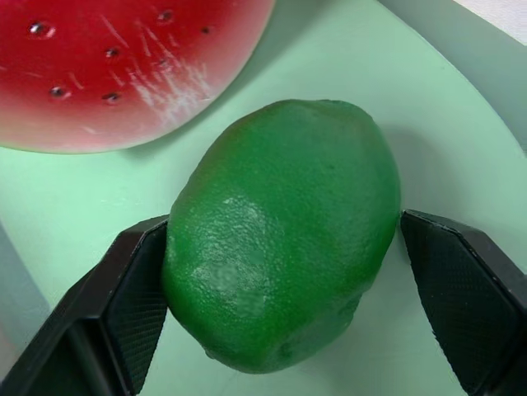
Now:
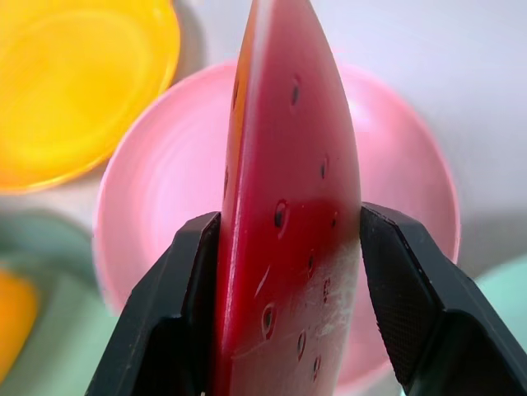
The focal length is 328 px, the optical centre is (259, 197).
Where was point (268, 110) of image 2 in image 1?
moved
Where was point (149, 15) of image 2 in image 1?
out of view
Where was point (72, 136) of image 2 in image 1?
out of view
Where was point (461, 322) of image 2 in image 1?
on the gripper
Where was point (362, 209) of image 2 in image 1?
on the gripper
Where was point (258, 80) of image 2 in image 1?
moved
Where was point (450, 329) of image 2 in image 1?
on the gripper
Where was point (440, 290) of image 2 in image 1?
on the gripper
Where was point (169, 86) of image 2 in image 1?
out of view
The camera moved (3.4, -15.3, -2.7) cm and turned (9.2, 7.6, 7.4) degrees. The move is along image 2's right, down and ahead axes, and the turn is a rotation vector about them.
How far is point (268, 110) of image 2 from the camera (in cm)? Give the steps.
In image 1: it moved, so can't triangulate
Estimated depth: about 6.7 cm
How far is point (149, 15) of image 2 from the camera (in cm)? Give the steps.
In image 1: out of view, so can't triangulate
Estimated depth: about 26.7 cm
